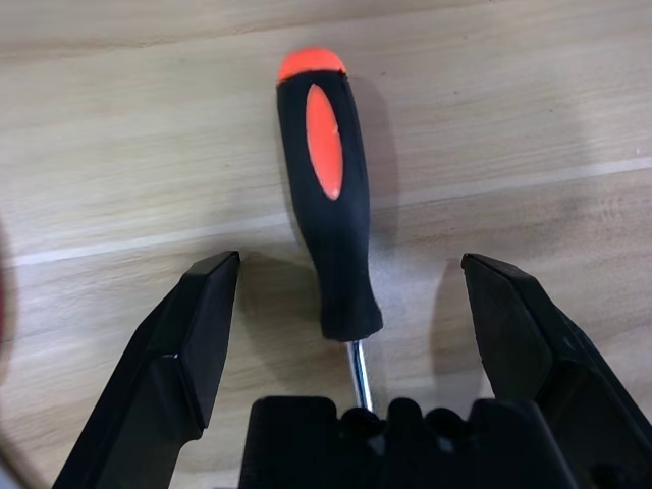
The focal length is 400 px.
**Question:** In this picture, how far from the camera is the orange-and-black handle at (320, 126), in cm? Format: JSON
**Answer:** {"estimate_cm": 12.0}

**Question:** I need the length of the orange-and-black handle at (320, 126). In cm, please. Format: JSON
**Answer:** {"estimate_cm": 9.2}

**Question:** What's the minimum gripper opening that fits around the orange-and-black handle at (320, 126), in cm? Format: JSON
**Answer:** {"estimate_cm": 2.4}

